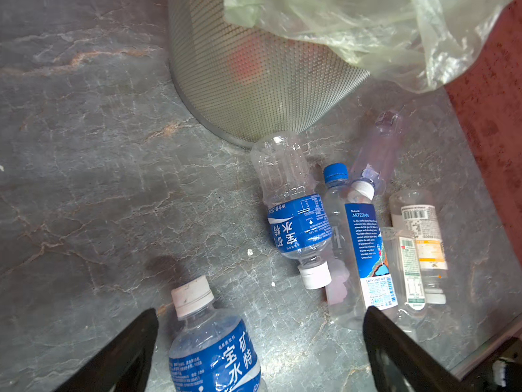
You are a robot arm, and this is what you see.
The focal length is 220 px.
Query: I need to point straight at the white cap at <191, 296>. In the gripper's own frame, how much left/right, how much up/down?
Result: Aligning the claw with the white cap at <191, 296> in the gripper's own frame takes 5.3 cm to the left and 5.9 cm down.
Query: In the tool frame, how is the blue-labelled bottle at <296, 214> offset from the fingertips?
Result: Measured from the fingertips in gripper coordinates, the blue-labelled bottle at <296, 214> lies 3.9 cm to the right, 2.9 cm down and 13.0 cm forward.
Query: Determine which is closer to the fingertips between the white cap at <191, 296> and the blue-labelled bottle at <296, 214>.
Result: the white cap
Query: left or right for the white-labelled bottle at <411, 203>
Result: The answer is right.
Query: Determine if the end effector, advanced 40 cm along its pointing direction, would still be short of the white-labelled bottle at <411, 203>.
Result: nope
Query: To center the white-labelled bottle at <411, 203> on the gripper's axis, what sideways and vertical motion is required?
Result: Go 22.9 cm to the right and 7.0 cm down.
